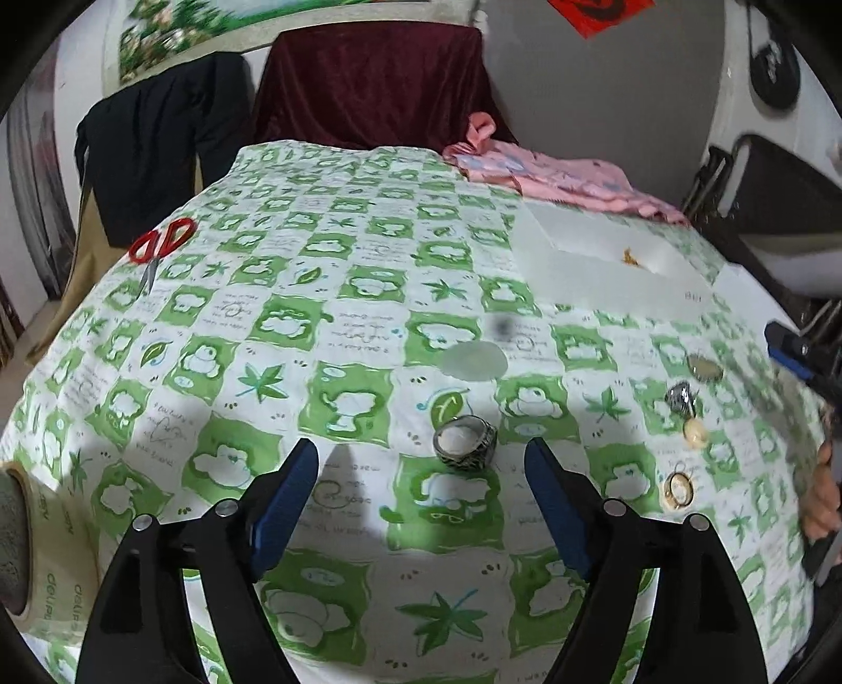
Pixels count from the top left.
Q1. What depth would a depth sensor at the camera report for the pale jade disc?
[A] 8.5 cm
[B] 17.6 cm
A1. B

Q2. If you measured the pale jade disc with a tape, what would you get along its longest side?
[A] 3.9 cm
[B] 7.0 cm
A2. A

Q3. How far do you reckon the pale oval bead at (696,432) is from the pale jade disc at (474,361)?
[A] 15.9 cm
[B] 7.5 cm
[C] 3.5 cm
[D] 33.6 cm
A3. A

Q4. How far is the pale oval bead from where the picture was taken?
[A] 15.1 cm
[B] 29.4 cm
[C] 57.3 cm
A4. A

